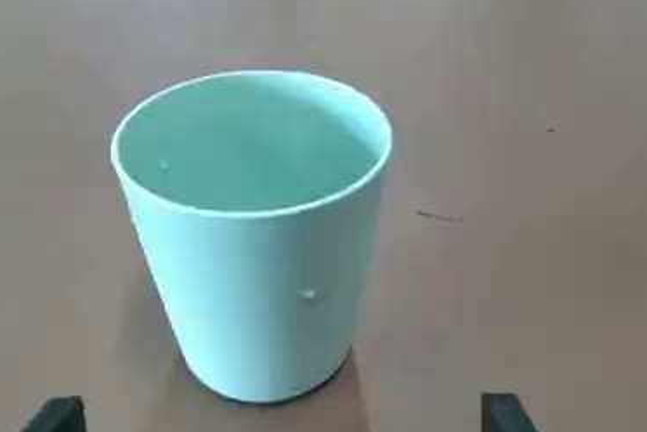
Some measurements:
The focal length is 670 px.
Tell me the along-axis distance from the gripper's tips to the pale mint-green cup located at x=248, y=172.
About 7.9 centimeters.
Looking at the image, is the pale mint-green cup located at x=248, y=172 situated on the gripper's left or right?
Left.
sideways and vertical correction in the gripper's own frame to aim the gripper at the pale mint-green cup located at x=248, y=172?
1.8 centimeters to the left, then 4.2 centimeters up.
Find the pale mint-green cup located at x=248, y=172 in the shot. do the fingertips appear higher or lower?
Lower.
